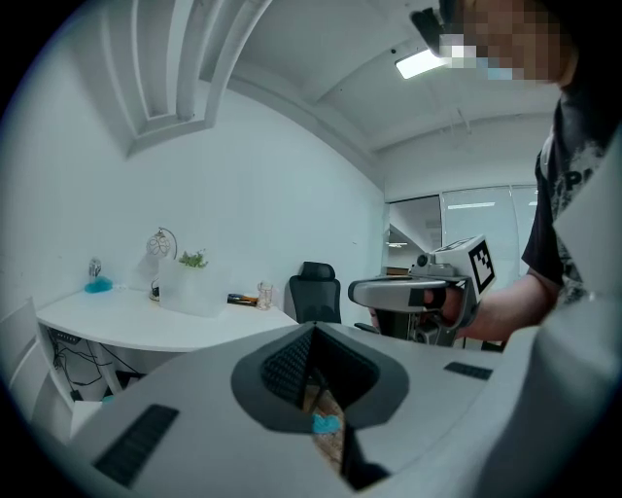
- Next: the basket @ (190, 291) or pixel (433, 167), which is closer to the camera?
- Going with the basket @ (190, 291).
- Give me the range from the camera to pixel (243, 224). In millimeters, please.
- Around 1011 mm.
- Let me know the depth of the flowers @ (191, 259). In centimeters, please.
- 70.4 cm from the camera.
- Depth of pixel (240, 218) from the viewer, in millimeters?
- Maybe 996 mm.
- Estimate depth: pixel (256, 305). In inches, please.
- Close to 35.1 in.
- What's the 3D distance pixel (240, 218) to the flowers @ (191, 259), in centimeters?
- That's roughly 44.0 cm.
